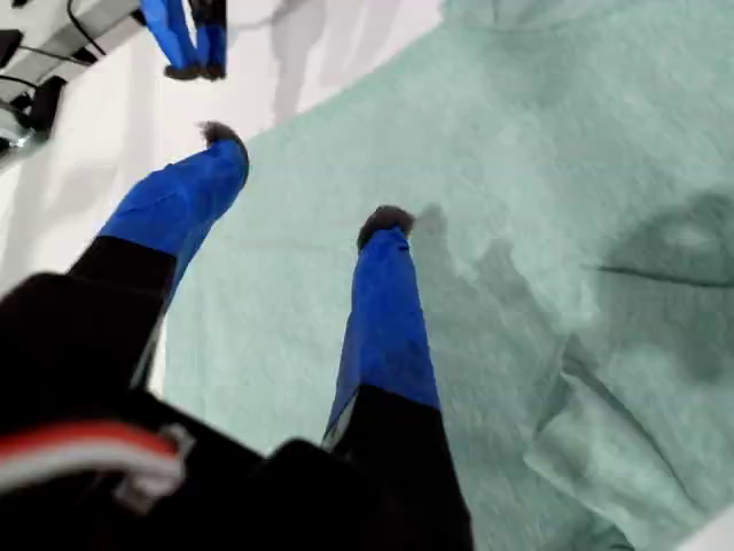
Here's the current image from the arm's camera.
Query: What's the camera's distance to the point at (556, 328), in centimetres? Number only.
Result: 27.8
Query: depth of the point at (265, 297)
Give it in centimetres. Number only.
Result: 37.6
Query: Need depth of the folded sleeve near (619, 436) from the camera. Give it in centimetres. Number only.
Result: 24.7
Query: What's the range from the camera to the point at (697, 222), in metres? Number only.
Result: 0.261
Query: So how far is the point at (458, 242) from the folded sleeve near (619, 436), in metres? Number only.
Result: 0.127
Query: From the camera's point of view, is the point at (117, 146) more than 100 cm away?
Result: No
